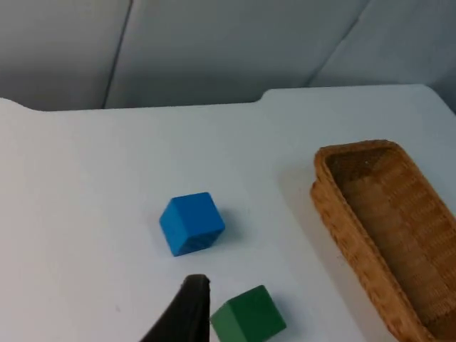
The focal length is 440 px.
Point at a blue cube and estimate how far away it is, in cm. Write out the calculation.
Position in the image: (192, 224)
Edge pixels: (164, 232), (218, 212)
Span in the image = √((218 - 164)² + (232 - 212)²) = 58 px
Actual span ≈ 6.8 cm
Distance = focal length × actual span / span in the image = 440 × 6.8 / 58 = 51.6 cm
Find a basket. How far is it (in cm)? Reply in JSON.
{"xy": [390, 224], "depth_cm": 67.0}
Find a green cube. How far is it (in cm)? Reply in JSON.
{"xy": [249, 317], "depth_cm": 43.8}
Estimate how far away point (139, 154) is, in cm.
58.3
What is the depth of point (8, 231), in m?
0.455
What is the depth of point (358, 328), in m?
0.538
